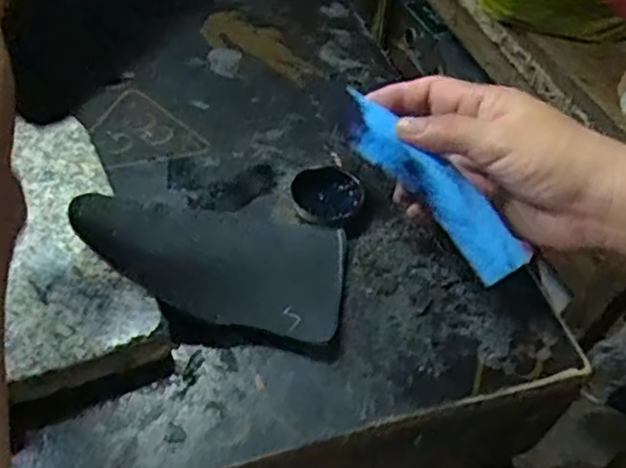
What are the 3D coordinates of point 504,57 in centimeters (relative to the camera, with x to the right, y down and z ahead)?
(31.6, -29.2, 110.4)

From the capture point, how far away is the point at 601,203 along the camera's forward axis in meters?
0.32

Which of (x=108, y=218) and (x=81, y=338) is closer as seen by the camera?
(x=81, y=338)

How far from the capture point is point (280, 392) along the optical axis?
29.8 centimetres

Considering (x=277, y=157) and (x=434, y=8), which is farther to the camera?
(x=434, y=8)

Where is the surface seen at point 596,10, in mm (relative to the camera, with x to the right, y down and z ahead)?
(420, -332, 992)

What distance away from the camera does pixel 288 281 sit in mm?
337

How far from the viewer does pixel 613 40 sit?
1049 millimetres

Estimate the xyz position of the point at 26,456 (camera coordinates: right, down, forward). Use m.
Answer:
(-0.114, 0.089, 0.267)

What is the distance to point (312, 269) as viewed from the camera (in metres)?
0.34

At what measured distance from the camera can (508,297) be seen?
347 mm

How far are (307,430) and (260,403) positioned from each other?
0.02 m

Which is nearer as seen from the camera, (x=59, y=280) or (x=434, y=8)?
(x=59, y=280)

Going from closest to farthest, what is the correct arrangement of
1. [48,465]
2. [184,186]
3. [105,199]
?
[48,465] < [105,199] < [184,186]

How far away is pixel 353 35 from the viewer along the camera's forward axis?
20.12 inches

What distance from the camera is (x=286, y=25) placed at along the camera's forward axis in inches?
20.14

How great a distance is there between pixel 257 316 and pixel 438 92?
162mm

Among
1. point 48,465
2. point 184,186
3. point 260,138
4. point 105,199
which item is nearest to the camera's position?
point 48,465

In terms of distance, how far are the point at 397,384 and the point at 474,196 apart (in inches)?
4.08

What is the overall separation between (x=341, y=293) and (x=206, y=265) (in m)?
0.07

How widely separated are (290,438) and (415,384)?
0.06m

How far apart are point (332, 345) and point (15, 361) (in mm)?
138

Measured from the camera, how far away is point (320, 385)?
30.3cm
